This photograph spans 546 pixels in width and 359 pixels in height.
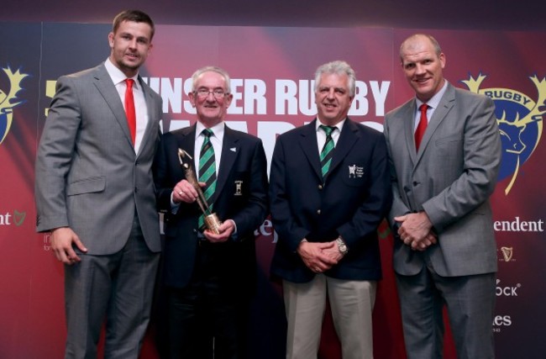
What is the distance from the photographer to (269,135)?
3363mm

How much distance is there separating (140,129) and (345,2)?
1898 millimetres

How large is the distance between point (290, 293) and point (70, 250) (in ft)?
3.54

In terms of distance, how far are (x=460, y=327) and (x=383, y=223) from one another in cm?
110

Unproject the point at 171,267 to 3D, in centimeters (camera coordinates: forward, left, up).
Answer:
(245, 51, -44)

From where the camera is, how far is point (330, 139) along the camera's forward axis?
8.40ft

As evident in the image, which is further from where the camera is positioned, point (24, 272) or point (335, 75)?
point (24, 272)

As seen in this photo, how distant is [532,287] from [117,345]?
2691mm

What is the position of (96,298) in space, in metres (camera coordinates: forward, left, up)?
(2.30, 0.83, -0.56)

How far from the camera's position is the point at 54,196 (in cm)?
223

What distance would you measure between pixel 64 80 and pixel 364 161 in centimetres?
153

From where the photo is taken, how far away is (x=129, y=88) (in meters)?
2.48

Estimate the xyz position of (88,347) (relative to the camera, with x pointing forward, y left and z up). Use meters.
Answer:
(2.31, 0.87, -0.79)

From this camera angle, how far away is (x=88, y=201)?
91.0 inches

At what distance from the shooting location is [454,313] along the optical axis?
2.34 m

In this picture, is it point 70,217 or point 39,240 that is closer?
point 70,217

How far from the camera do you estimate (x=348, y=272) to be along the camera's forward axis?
238 centimetres

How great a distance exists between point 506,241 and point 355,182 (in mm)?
1526

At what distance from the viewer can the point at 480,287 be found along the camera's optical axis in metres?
2.31

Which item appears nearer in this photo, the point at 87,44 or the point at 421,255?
the point at 421,255

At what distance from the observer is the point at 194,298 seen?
7.98 ft
